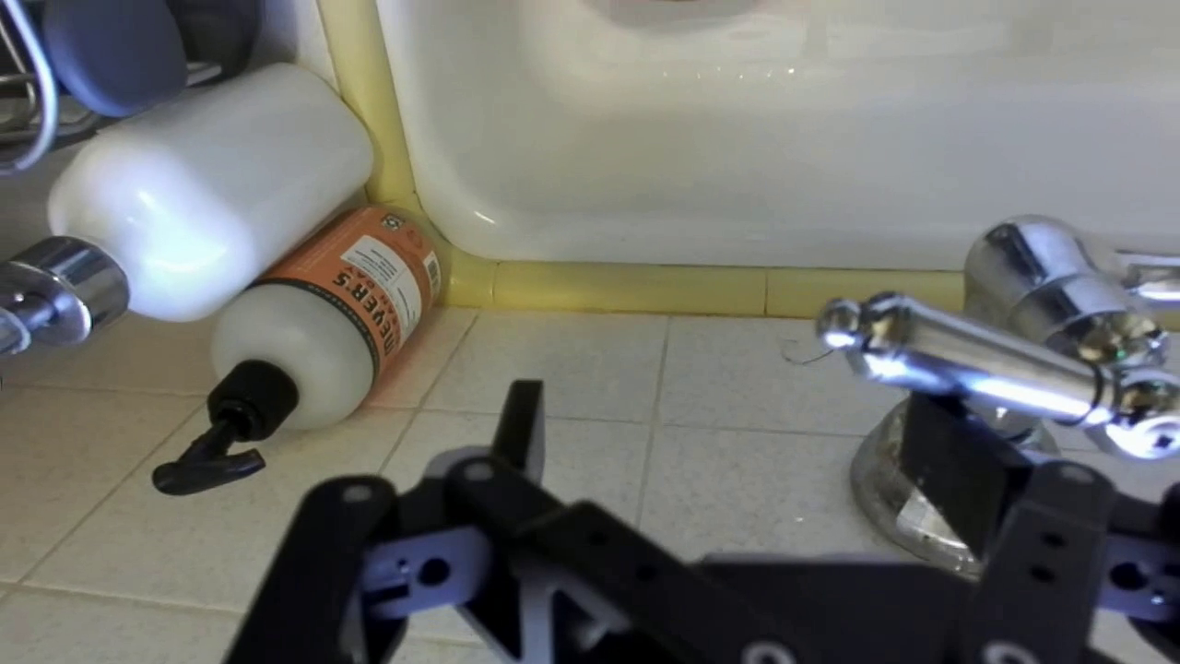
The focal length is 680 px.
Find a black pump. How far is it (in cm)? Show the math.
Location: (244, 407)
Edge pixels: (190, 493), (281, 371)
Size in the image = √((281 − 190)² + (493 − 371)²) = 152 px
Actual size ≈ 5.7 cm
Depth = focal length × actual size / size in the image = 680 × 5.7 / 152 = 25.5 cm
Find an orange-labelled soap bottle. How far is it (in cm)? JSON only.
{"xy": [323, 323], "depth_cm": 27.7}
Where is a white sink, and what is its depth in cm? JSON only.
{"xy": [700, 174], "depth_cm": 40.8}
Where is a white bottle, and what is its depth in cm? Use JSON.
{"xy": [218, 194], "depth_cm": 24.8}
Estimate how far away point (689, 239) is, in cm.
37.2
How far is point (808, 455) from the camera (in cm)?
27.6
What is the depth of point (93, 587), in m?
0.24
